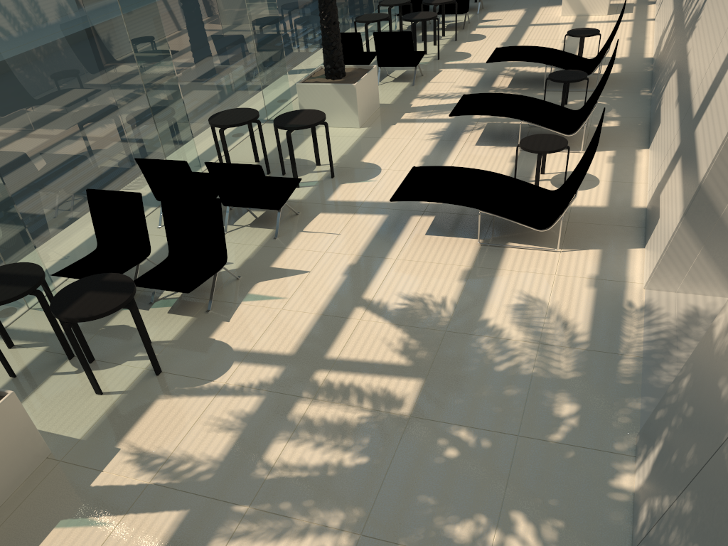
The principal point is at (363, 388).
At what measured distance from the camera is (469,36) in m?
13.4

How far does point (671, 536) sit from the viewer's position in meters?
3.23

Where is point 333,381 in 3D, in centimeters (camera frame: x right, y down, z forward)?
(-25, -6, 518)

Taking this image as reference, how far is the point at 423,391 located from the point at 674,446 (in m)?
1.94

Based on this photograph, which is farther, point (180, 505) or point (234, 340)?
point (234, 340)

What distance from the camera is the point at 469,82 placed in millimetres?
10987

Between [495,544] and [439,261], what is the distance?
3.47 m

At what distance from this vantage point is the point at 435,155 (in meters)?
8.64

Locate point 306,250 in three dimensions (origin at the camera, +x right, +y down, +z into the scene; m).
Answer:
(-0.64, -1.54, 6.91)

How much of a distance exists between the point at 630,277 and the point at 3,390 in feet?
17.9

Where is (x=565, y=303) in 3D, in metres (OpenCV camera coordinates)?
(1.86, -0.79, 5.72)

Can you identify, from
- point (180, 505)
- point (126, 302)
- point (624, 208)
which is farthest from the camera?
point (624, 208)

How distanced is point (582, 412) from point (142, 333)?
11.7ft

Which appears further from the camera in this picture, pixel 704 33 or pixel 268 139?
pixel 268 139

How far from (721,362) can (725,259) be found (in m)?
2.53

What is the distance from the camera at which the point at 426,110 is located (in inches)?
397

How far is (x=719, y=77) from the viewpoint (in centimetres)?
558

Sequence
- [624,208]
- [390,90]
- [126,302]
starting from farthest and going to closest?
[390,90] > [624,208] > [126,302]

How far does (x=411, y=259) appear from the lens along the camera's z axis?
656cm

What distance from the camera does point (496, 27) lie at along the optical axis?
1389 centimetres

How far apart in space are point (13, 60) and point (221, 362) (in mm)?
3559

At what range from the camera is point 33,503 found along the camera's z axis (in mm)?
4456

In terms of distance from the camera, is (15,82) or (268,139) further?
(268,139)
